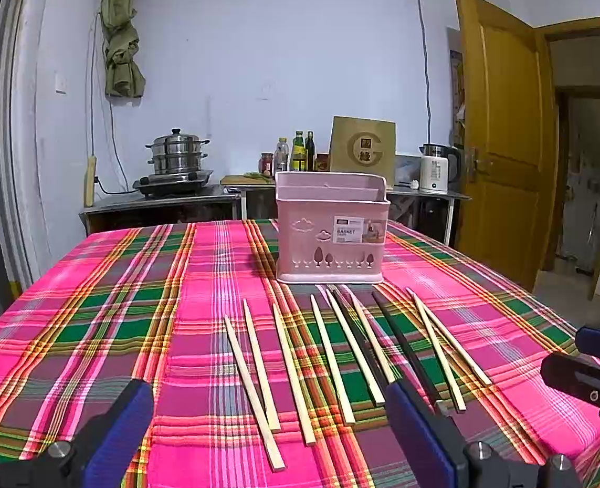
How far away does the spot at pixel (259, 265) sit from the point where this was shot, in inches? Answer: Estimated at 18.9in.
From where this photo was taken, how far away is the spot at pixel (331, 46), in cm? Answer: It's about 159.5cm away.
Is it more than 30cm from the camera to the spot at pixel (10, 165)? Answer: Yes
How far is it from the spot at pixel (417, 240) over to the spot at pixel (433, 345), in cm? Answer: It comes to 39.4cm.
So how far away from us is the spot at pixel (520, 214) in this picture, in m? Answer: The spot at pixel (520, 214) sits about 1.627m away.
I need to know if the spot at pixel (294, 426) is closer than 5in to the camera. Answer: No
